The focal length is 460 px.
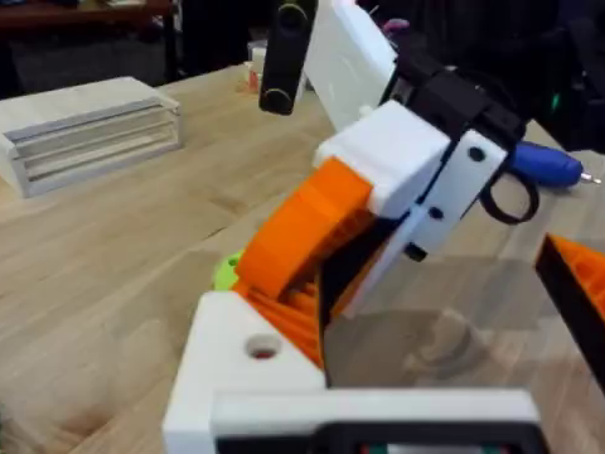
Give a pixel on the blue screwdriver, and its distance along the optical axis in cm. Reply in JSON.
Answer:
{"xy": [543, 164], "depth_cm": 56.1}

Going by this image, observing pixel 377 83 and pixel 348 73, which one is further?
pixel 348 73

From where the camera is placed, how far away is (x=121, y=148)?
526 mm

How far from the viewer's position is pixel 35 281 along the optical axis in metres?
0.376

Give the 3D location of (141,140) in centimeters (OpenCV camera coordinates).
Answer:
(-18.5, -10.0, 54.2)

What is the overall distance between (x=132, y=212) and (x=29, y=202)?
9.7 cm

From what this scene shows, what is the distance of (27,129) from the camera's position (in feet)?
1.515

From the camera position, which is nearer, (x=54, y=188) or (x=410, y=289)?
(x=410, y=289)

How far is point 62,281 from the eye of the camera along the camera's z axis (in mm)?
378

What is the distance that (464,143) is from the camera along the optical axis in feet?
0.601

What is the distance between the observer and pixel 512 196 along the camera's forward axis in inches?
21.86

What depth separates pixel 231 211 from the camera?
0.474 meters

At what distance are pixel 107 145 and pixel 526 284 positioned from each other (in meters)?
0.462

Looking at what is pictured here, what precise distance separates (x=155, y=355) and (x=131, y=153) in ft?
0.900

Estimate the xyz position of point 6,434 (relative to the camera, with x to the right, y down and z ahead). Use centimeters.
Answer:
(-17.4, 12.2, 27.9)

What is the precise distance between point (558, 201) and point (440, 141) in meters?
0.458

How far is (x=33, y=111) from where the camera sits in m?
0.488

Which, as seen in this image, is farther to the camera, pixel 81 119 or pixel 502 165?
pixel 81 119
